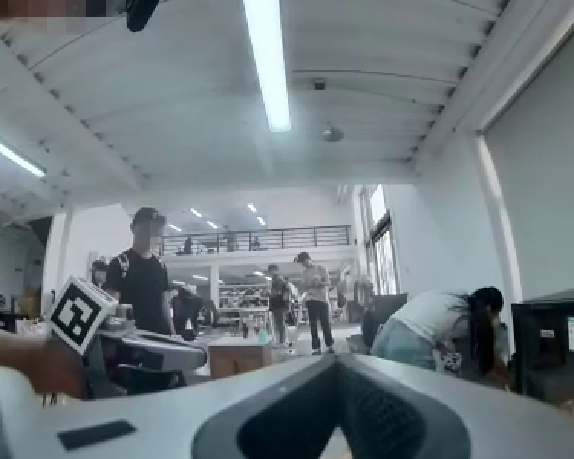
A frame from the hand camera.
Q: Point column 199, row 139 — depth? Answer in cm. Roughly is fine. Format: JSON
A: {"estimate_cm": 260}
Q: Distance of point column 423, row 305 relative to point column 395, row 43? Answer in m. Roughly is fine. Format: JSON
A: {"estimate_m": 1.88}
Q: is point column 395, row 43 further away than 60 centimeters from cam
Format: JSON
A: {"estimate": true}
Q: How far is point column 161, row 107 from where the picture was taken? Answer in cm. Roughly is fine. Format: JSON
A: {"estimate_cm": 210}
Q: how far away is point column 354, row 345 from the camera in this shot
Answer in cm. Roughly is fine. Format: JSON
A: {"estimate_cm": 289}
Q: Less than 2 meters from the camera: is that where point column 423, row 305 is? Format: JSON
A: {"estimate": true}
